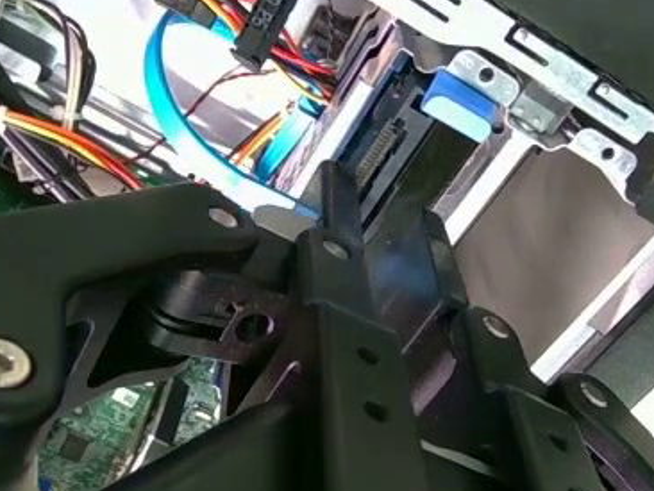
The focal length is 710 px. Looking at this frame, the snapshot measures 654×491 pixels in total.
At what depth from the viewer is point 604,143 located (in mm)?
168

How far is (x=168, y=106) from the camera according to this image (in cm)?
17.2

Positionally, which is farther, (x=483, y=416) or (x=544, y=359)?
(x=544, y=359)

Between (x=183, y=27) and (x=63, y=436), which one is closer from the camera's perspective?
(x=183, y=27)

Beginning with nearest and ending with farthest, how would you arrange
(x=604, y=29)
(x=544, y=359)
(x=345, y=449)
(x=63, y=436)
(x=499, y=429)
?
(x=345, y=449)
(x=499, y=429)
(x=604, y=29)
(x=544, y=359)
(x=63, y=436)

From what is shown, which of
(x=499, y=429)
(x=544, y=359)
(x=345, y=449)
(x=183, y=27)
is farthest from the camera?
(x=183, y=27)

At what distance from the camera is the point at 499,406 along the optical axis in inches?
3.94

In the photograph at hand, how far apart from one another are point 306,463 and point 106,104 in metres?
0.290

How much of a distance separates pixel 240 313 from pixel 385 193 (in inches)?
3.19

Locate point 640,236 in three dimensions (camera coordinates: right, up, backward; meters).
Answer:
(0.081, 0.002, -0.183)

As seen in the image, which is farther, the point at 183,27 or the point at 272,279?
the point at 183,27

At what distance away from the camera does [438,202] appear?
0.183m

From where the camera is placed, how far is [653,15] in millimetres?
140

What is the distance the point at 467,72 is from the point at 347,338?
9.0 cm

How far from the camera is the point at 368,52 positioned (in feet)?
0.697

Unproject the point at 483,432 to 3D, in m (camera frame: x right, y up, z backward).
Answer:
(0.023, -0.027, -0.101)

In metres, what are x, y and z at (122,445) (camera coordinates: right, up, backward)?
(-0.121, -0.118, -0.412)

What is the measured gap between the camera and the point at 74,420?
408 millimetres

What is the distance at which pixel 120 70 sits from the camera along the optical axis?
327 mm

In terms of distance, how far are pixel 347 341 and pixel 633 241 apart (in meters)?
0.124

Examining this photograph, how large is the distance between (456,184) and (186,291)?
3.77 inches

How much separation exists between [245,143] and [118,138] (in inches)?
3.96

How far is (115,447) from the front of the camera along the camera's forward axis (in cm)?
41.5
